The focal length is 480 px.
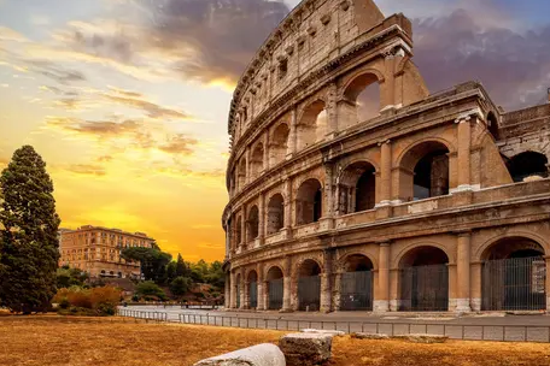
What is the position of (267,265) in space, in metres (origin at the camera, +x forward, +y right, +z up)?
(28.95, -0.44, -4.93)

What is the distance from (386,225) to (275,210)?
34.9ft

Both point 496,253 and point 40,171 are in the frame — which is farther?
point 40,171

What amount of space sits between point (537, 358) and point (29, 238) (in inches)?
965

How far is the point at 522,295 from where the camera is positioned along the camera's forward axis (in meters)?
17.4

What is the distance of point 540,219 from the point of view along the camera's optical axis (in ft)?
55.3

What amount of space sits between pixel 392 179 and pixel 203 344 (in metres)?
12.6

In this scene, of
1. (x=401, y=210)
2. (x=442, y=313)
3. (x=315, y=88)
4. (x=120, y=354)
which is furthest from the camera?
(x=315, y=88)

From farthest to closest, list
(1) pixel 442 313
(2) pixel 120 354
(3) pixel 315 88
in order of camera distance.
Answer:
1. (3) pixel 315 88
2. (1) pixel 442 313
3. (2) pixel 120 354

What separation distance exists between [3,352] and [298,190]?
58.5 ft

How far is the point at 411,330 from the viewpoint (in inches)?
552

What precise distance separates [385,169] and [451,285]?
590 cm

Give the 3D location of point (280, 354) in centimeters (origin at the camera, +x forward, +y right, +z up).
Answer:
(783, 10, -278)

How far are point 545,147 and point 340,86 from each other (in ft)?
33.5

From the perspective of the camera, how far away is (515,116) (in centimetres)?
2286

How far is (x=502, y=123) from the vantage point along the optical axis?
23.1 m

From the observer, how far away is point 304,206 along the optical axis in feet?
89.1

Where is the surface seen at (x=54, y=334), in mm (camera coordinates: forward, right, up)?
(14801, -6529, -4504)

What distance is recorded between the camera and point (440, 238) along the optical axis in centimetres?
1938

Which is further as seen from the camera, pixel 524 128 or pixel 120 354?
pixel 524 128

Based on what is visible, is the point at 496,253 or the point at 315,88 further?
the point at 315,88

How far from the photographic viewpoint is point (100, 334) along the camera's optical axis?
589 inches

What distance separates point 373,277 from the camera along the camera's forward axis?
21648 millimetres
